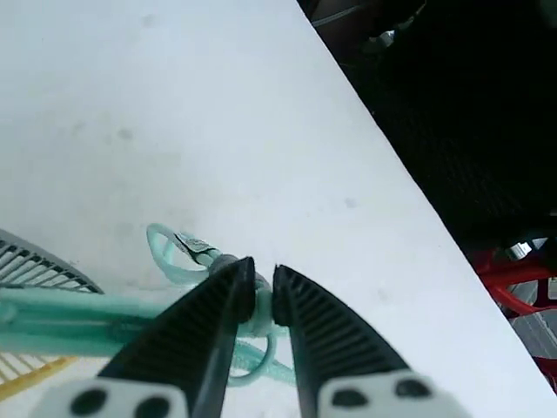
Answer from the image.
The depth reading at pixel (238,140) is 38.7 centimeters.
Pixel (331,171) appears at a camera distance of 42.4 centimeters.
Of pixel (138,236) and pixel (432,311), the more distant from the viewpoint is pixel (432,311).
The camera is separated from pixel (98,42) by 35.7 centimeters.
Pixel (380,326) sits 39.5 centimeters from the camera.
